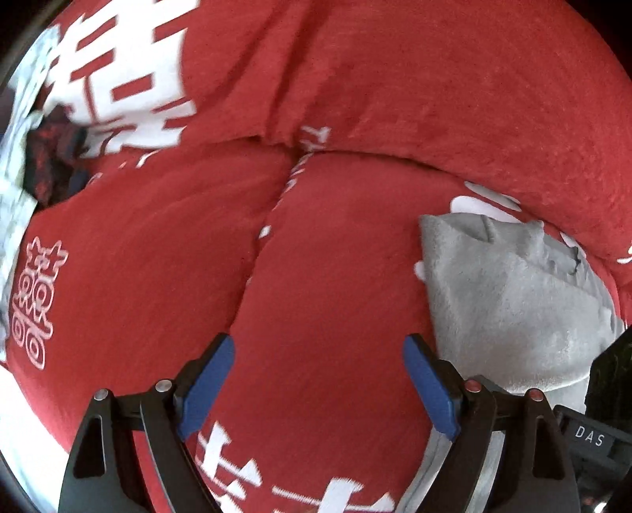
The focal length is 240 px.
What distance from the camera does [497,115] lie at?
12.8cm

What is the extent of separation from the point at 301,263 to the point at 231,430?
15.3cm

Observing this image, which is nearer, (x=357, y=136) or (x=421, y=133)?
(x=421, y=133)

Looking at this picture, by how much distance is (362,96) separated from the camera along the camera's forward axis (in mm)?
167

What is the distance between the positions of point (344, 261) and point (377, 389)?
0.338 ft

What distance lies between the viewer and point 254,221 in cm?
20.9

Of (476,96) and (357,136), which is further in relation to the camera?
(357,136)

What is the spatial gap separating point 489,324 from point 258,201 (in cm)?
22.4

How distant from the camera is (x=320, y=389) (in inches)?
6.25

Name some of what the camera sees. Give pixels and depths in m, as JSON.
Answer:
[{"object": "grey garment", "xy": [509, 299], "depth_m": 0.152}, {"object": "red blanket", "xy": [324, 276], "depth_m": 0.196}]

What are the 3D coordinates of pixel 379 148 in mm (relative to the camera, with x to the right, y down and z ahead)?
(64, -122, 222)

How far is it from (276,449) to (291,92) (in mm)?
290

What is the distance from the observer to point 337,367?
6.45 inches

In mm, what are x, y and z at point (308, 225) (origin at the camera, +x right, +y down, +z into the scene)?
(-7, -39, 218)

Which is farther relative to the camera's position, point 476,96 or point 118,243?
point 118,243

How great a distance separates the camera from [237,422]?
0.511 feet

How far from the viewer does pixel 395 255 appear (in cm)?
19.4

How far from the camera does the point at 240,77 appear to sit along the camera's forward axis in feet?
0.522
